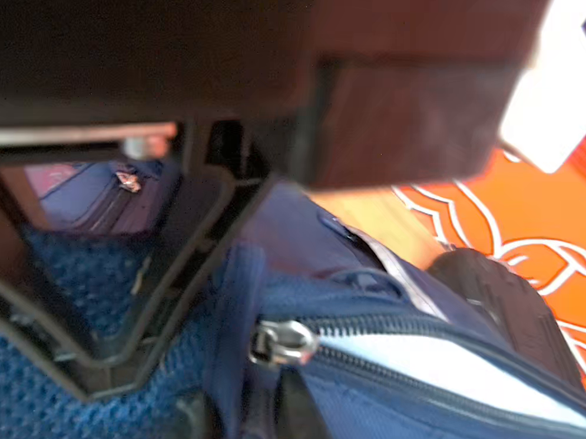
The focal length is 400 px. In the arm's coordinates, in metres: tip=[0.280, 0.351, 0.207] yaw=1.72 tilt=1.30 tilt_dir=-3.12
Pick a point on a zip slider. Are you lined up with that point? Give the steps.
Zip slider: at (283, 343)
Going straight down, the gripper lands at: (241, 390)
Gap right in the image ≈ 0.007 m
Gap up in the image ≈ 0.009 m
Image right, in the arm's axes = (cos(yaw), sin(yaw)) = (cos(1.72), sin(1.72)) = (-0.149, 0.989)
Image up, in the arm's axes = (-sin(yaw), cos(yaw)) = (-0.989, -0.149)
Move = gap right × image right + gap up × image up = 0.007 × (-0.149, 0.989) + 0.009 × (-0.989, -0.149) = (-0.010, 0.006) m
Target = tip + move = (0.280, 0.351) + (-0.010, 0.006) = (0.270, 0.357) m
Length of the move = √((-0.010)² + 0.006²) = 0.012 m
Lined up (within 0.02 m)? 0.012 < 0.02, so yes
